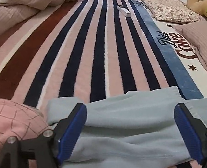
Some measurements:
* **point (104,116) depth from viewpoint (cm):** 22.8
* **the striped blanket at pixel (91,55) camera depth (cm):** 40.6
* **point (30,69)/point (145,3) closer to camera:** point (30,69)
